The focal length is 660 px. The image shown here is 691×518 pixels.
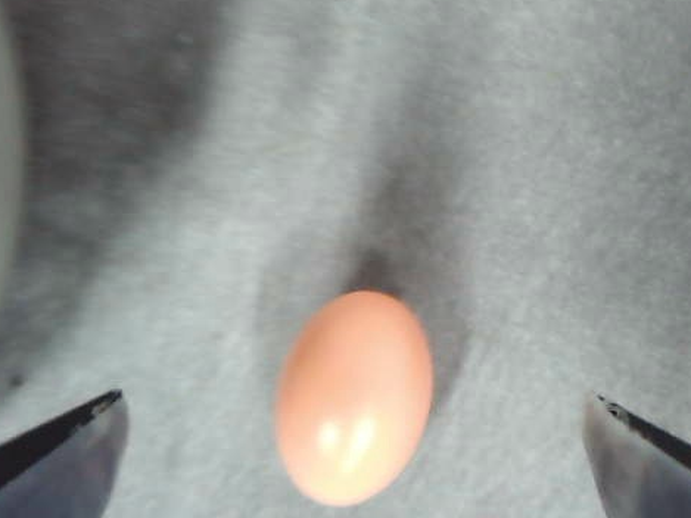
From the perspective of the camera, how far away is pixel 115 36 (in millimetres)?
226

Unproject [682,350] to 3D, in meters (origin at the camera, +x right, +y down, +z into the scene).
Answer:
(0.103, 0.028, 0.199)

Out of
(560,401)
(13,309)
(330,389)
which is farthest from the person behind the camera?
(13,309)

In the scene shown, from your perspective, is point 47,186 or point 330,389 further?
point 47,186

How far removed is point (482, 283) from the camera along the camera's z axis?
0.679 ft

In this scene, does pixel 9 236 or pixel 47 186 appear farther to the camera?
pixel 47 186

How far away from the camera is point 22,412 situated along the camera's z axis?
21.9 cm

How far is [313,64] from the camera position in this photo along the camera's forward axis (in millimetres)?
219

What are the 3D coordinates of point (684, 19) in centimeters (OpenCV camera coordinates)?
(10.6, -7.5, 20.7)

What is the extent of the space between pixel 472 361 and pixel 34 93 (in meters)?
0.168

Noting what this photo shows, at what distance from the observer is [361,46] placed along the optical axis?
8.57 inches

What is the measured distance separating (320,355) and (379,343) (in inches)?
0.63

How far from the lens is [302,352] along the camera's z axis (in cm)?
18.0

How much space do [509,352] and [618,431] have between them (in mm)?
88

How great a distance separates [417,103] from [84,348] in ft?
0.438

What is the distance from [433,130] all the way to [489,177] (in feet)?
0.077

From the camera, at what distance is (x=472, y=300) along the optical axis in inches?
8.14

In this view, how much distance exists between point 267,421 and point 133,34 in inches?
5.30

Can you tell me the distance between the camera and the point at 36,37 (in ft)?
0.750

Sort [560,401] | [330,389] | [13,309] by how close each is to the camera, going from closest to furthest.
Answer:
[330,389] → [560,401] → [13,309]

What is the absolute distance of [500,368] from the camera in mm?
204

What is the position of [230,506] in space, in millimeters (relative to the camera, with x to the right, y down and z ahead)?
(-36, 79, 210)

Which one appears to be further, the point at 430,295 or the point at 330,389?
the point at 430,295
